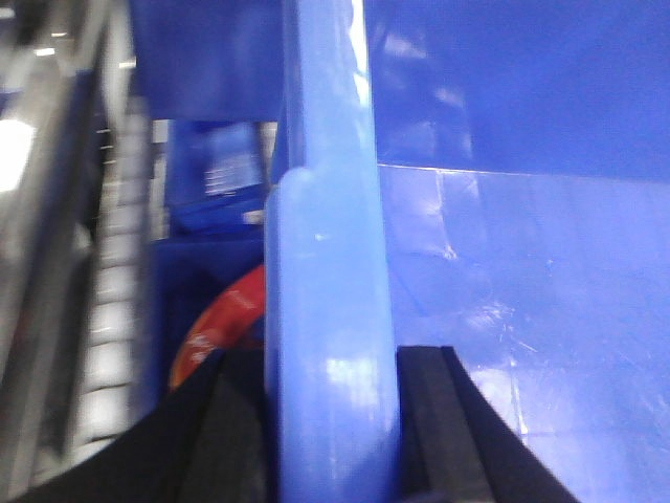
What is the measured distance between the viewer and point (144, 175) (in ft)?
1.78

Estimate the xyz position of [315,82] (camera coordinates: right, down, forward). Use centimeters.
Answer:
(-0.1, -3.1, 11.0)

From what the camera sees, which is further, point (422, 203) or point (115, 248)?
point (115, 248)

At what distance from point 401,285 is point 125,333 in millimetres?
247

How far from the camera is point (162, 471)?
7.0 centimetres

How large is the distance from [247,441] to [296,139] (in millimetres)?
57

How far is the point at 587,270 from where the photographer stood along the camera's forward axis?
0.32 meters

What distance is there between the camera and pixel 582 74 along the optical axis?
26.3 cm

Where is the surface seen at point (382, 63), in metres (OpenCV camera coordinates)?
(0.029, -0.078, 0.248)

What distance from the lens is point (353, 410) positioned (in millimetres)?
83

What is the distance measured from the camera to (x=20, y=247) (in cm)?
40.5

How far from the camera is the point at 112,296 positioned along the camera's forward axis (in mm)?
449

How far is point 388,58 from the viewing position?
243mm

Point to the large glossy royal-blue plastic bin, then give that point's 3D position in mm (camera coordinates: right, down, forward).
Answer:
[523, 335], at (112, 60, 291)

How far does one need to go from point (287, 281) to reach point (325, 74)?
0.05 m

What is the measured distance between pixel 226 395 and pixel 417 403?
0.03 m

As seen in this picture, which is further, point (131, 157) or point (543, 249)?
point (131, 157)

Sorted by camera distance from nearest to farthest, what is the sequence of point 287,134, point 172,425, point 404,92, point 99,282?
1. point 172,425
2. point 287,134
3. point 404,92
4. point 99,282
